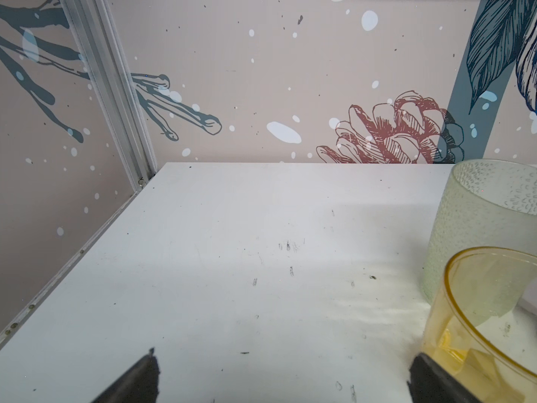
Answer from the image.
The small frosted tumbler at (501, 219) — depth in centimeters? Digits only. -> 15.6
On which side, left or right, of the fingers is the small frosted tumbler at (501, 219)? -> right
